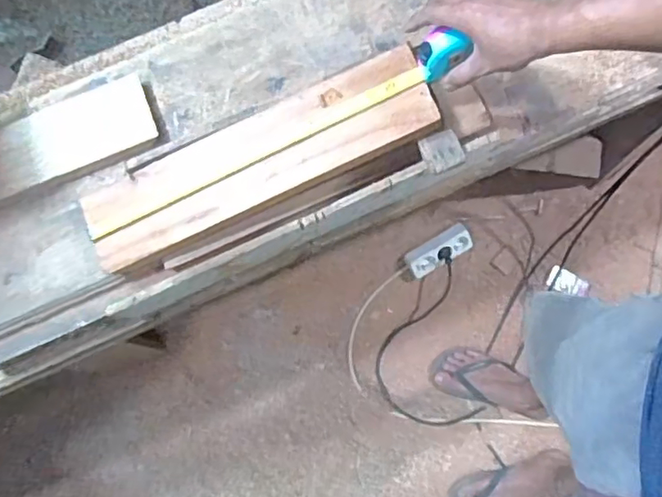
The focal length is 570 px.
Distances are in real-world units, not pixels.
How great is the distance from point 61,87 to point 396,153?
53.6 centimetres

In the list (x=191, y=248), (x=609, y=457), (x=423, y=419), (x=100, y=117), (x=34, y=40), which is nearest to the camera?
(x=609, y=457)

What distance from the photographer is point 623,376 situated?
503 millimetres

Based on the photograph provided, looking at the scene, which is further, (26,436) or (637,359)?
(26,436)

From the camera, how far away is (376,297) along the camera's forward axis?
1359 mm

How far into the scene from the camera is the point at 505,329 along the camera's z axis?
1336 mm

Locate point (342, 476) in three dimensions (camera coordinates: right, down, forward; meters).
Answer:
(0.028, 0.515, 1.286)

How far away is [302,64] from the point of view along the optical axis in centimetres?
83.9

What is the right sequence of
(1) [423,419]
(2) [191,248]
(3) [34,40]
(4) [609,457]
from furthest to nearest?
(3) [34,40] → (1) [423,419] → (2) [191,248] → (4) [609,457]

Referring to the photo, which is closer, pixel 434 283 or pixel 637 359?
pixel 637 359

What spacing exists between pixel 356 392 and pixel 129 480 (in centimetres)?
57.8

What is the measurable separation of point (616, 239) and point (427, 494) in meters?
0.753

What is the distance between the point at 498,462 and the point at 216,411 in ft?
2.175

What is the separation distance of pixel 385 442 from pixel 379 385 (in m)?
0.126

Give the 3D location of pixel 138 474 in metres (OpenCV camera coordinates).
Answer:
(-0.453, 0.534, 1.365)

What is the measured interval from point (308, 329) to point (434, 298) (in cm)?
31.2

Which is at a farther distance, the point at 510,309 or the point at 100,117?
the point at 510,309

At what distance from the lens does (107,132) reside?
82.6 cm

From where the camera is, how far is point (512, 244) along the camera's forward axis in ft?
4.425

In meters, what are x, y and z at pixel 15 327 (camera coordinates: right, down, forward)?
(-0.399, 0.100, 0.739)

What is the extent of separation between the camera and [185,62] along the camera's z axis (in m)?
0.860

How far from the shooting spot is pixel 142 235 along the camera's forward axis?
699mm

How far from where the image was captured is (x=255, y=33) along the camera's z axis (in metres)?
0.853
